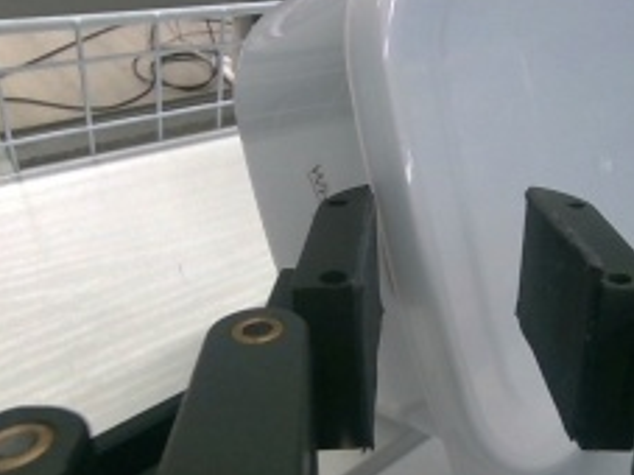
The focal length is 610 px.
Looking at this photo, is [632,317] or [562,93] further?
[562,93]

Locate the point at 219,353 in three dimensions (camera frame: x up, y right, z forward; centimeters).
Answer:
(-1.3, -1.1, 7.2)

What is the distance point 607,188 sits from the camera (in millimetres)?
165

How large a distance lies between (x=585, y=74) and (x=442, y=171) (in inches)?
2.54

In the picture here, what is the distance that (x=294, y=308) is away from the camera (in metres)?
0.083

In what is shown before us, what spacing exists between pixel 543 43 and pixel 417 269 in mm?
71

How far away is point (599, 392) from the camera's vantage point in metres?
0.079

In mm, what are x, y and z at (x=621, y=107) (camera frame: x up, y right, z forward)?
(38, 88, 166)

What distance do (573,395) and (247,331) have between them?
4.7 centimetres

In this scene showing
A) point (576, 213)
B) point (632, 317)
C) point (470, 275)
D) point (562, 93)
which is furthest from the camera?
point (562, 93)

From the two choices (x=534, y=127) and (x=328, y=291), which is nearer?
(x=328, y=291)

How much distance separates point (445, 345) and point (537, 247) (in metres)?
0.040

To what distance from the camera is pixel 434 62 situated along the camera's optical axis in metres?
0.129

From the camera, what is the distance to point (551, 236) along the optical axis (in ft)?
0.310

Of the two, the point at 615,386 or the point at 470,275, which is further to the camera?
the point at 470,275

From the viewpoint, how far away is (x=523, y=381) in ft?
0.470

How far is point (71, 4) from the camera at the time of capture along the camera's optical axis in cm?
157.3

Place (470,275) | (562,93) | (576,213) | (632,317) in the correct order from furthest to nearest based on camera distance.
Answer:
(562,93) → (470,275) → (576,213) → (632,317)

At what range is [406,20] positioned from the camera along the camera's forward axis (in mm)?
117

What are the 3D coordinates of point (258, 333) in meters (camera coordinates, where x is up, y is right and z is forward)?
(-0.012, -0.007, 0.078)

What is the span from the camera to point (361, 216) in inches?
4.11
